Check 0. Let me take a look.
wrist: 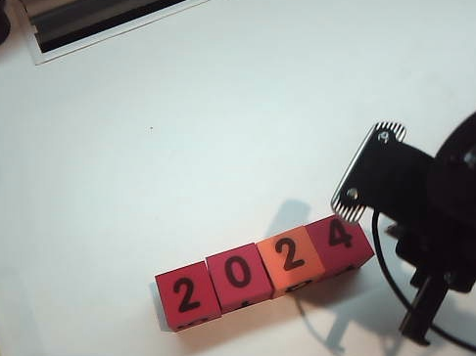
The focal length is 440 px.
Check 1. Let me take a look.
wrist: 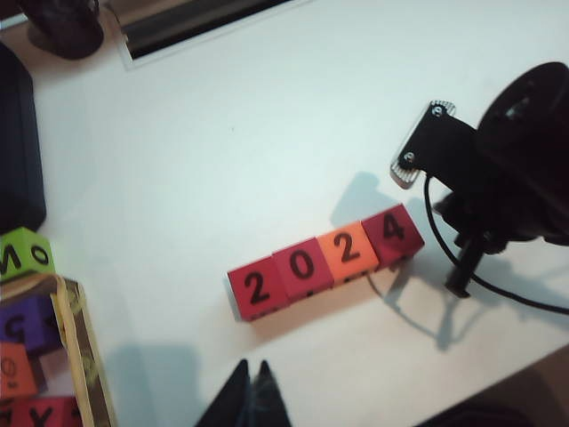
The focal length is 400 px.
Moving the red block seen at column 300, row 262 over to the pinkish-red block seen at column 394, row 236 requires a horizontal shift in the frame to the right.
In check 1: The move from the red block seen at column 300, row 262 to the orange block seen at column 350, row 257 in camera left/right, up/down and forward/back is 5.2 centimeters to the right, 0.6 centimeters up and 0.0 centimeters back.
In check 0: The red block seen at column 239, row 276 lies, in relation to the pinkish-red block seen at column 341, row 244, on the left side of it in the image.
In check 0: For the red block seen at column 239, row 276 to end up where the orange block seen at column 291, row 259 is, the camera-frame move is 5.0 centimeters to the right, 1.6 centimeters up and 0.4 centimeters forward.
